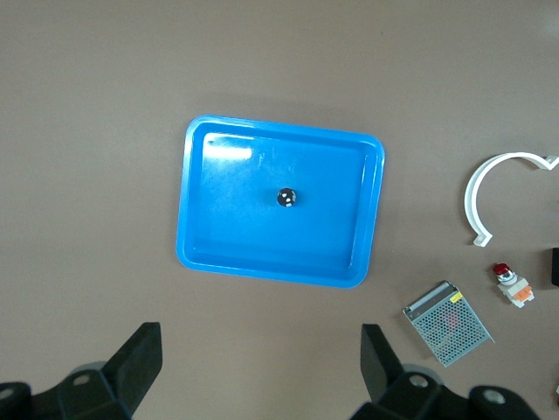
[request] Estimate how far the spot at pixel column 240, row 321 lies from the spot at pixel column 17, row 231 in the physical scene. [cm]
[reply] ~43.5 cm
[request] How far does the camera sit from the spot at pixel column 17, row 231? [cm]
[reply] ~60.5 cm
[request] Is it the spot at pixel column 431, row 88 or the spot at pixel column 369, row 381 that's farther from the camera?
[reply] the spot at pixel column 431, row 88
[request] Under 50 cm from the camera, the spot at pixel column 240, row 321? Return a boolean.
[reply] false
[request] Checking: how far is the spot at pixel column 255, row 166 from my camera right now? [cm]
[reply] ~59.4 cm
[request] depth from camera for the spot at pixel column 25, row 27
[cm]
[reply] ~56.6 cm
